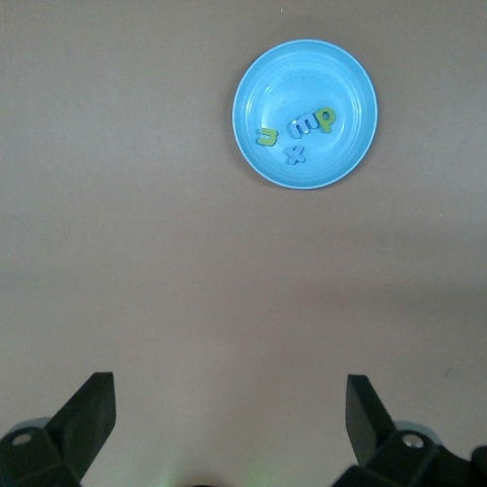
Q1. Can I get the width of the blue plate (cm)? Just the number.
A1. 19.9

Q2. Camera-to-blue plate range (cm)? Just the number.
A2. 55.5

